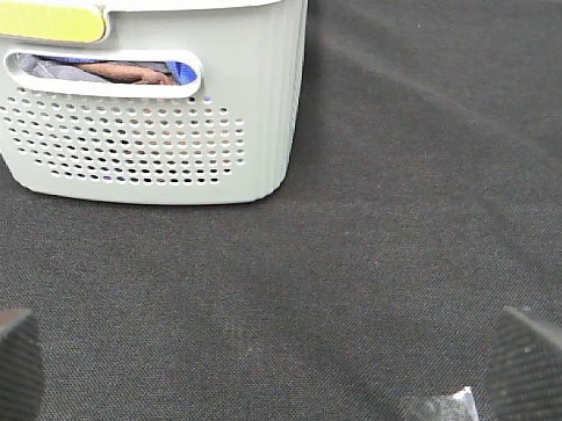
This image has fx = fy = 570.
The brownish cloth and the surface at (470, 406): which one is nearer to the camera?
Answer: surface at (470, 406)
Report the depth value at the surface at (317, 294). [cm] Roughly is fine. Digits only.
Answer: 41
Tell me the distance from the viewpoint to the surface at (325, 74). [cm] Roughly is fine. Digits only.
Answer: 58
